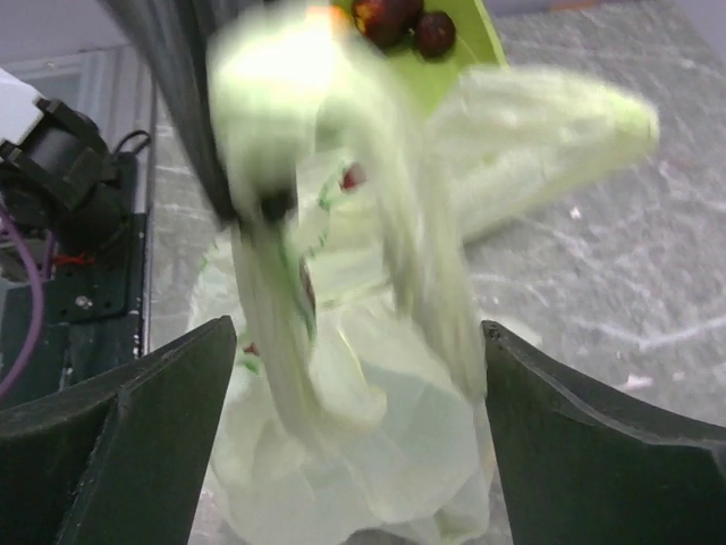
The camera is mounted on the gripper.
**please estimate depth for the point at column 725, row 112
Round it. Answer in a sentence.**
From where the picture was taken, the point at column 725, row 112 is about 56 cm away.

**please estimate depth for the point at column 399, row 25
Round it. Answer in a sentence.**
From where the picture was taken, the point at column 399, row 25 is about 59 cm away.

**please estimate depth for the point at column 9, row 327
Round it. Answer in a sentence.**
From where the picture was taken, the point at column 9, row 327 is about 46 cm away.

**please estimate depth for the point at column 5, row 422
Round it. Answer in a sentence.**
From where the picture was taken, the point at column 5, row 422 is about 7 cm away.

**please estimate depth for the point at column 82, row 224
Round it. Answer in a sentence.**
From where the picture was taken, the point at column 82, row 224 is about 45 cm away.

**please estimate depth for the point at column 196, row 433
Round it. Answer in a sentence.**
From where the picture was taken, the point at column 196, row 433 is about 12 cm away.

